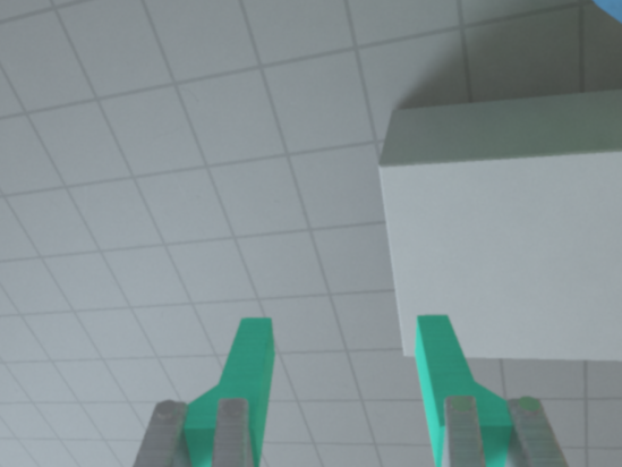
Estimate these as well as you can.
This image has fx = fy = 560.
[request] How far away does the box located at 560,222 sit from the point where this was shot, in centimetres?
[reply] 20.6 centimetres
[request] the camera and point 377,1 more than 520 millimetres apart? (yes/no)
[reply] no
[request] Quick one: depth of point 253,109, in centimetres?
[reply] 26.8 centimetres
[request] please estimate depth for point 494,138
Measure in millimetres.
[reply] 210 millimetres
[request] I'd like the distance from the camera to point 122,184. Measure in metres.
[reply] 0.310 metres
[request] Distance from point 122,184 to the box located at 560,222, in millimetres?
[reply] 222 millimetres
